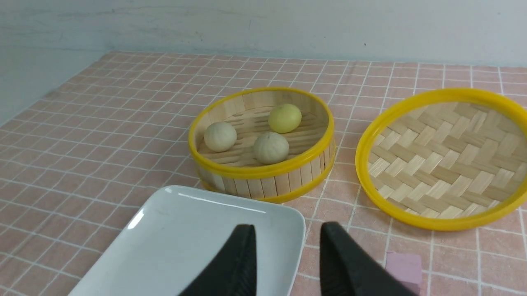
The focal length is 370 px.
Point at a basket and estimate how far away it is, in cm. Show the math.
Pixel: (233, 175)
Opposite edges: (190, 150), (334, 141)
Span in the image = √((334 - 190)² + (150 - 141)²) = 144 px
Physical span ≈ 20.8 cm
Distance from the camera = focal length × physical span / span in the image = 370 × 20.8 / 144 = 53.4 cm
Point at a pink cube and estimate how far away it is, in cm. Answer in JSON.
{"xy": [403, 267], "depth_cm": 38.2}
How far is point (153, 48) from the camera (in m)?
1.026
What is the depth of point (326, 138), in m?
0.520
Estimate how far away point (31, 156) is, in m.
0.707
